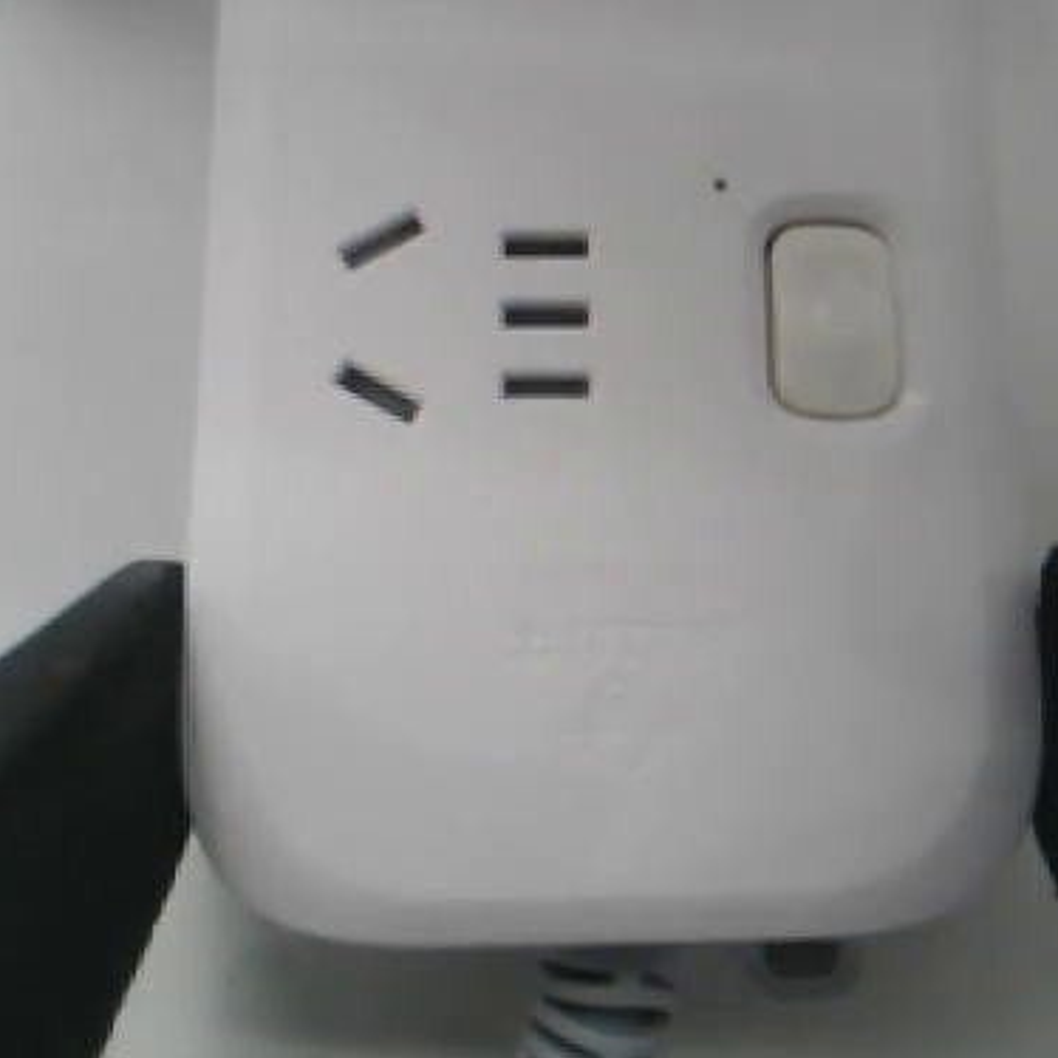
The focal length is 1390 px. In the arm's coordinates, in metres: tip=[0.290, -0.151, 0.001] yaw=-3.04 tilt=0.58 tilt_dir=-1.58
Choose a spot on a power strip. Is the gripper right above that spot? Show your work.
Power strip: pixel (606, 688)
Going straight down, the gripper lands at: (619, 713)
Error right in the image: about -0.003 m
Error up in the image: about 0.002 m
Image right, in the arm's axes = (cos(yaw), sin(yaw)) = (cos(-3.04), sin(-3.04)) = (-0.995, -0.101)
Image up, in the arm's axes = (-sin(yaw), cos(yaw)) = (0.101, -0.995)
Move = error right * image right + error up * image up = -0.003 * (-0.995, -0.101) + 0.002 * (0.101, -0.995) = (0.003, -0.002) m
New position = tip + move = (0.290, -0.151) + (0.003, -0.002) = (0.293, -0.153) m
Distance to move = sqrt(0.003^2 + (-0.002)^2) = 0.004 m
Lined up (within 0.02 m)? 0.004 < 0.02, so yes
